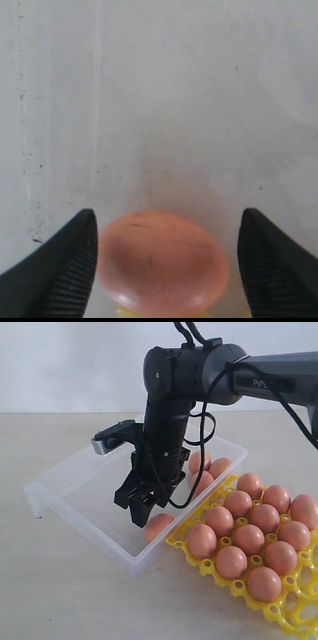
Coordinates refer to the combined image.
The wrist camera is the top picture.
1. From the wrist cam's point of view, where is the egg located at (161, 262) relative to the gripper's aim, horizontally and vertically?
left 3 millimetres, down 12 millimetres
2. Tell me how far into the scene the egg located at (161, 262) sits, measured from the camera.
about 123 millimetres
